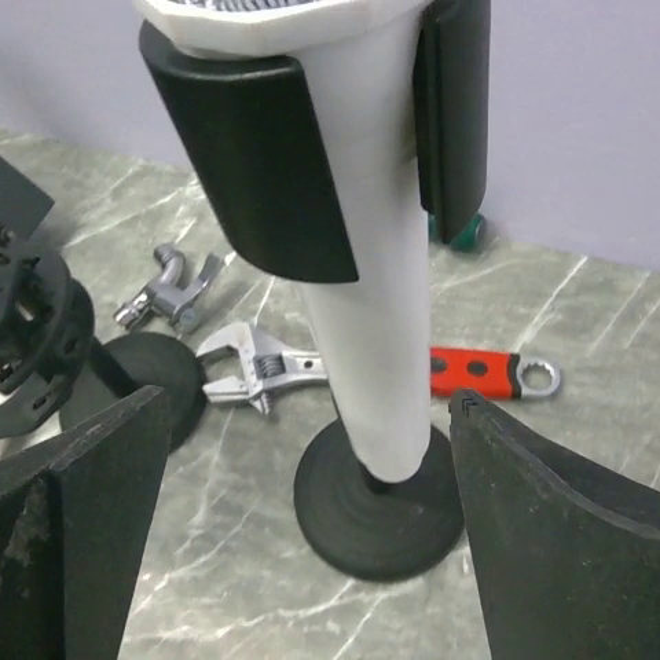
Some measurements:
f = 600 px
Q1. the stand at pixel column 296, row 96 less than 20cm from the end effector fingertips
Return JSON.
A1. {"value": true}

